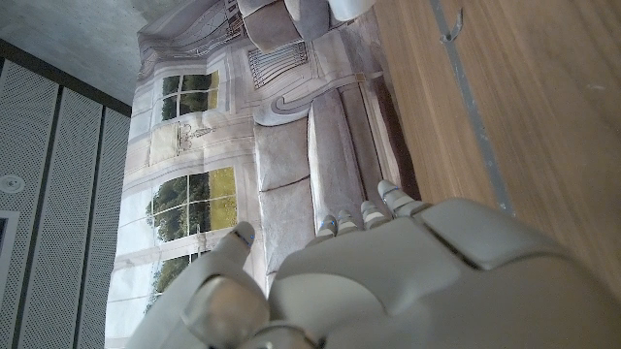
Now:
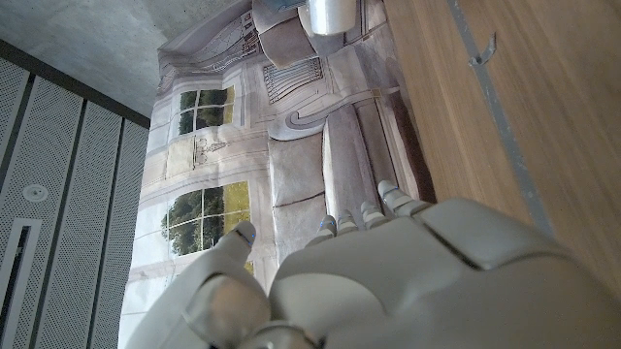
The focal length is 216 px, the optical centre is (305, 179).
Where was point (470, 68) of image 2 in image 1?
[441, 45]
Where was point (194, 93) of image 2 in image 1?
[177, 78]
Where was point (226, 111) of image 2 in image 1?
[210, 96]
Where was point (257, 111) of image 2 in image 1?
[242, 97]
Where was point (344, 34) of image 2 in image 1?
[330, 18]
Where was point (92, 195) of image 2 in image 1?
[73, 184]
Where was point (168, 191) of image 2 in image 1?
[153, 178]
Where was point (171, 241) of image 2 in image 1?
[156, 228]
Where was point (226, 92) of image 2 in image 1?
[210, 77]
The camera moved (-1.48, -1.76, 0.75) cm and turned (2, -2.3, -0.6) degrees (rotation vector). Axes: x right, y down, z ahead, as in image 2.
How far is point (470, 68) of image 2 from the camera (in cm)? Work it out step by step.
Match in image 1: (441, 45)
Lens distortion: small, but non-square pixels can throw off triangulation
Estimated depth ≈ 25.1 cm
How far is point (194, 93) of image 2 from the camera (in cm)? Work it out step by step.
Match in image 1: (177, 78)
Lens distortion: small, but non-square pixels can throw off triangulation
Estimated depth ≈ 74.8 cm
